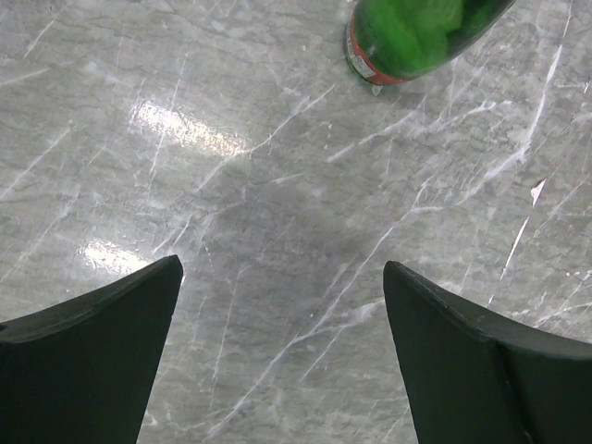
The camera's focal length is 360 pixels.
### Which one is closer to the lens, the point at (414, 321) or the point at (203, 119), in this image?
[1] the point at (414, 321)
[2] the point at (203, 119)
[1]

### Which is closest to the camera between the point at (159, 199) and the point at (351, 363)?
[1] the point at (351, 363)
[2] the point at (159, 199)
[2]

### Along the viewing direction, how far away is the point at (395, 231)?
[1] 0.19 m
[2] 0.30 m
[2]

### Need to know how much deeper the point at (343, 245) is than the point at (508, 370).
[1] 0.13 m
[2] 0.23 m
[2]

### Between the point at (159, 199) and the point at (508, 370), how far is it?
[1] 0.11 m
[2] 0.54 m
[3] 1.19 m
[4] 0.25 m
[4]

